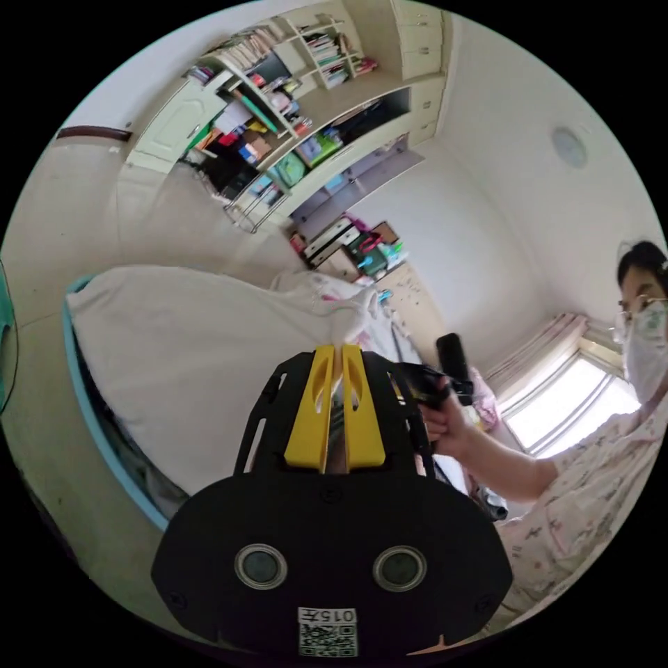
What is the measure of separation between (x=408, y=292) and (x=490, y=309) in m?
1.901

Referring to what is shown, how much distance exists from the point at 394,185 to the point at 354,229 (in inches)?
58.77

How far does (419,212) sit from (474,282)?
184.9cm

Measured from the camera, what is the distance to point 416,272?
145.83 inches

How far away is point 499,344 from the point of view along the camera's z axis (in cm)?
348.8

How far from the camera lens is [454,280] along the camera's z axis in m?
3.508

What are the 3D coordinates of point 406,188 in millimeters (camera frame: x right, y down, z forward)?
(1432, -3177, 3201)

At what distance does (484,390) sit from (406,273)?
263.9cm

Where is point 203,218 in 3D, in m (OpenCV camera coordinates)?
(-1.478, -1.353, 1.589)

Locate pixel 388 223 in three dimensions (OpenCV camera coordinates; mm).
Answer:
(1056, -2423, 3539)

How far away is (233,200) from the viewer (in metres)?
2.220

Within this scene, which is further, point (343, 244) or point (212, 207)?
point (343, 244)

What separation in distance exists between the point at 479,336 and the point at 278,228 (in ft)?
15.749

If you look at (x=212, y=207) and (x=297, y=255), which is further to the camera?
(x=297, y=255)

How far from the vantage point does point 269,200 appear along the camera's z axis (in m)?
2.845

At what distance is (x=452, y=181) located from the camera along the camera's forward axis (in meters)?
2.854

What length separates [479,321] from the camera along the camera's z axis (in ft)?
11.615

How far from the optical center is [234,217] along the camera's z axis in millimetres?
2153

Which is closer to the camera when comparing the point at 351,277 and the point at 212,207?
the point at 212,207

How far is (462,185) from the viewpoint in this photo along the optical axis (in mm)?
2816

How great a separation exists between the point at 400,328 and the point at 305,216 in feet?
10.635
